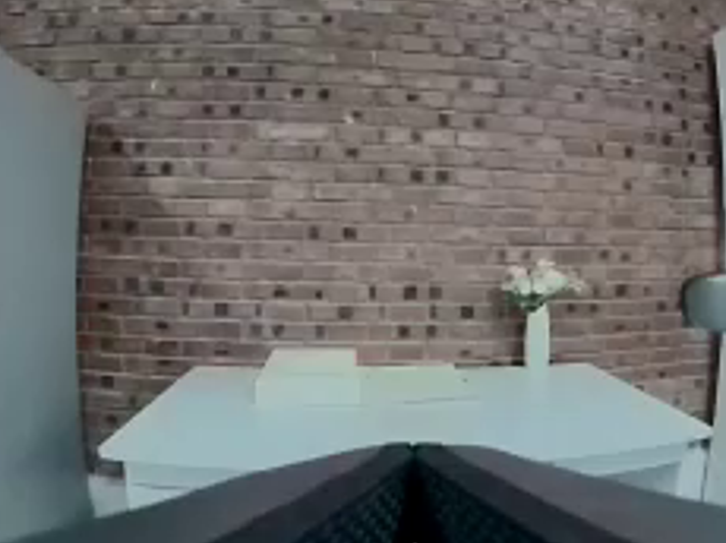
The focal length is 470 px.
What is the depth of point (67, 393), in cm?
110.7
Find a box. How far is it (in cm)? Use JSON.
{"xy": [298, 377], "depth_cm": 107.8}
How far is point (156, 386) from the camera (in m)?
1.280
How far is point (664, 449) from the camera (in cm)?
86.2
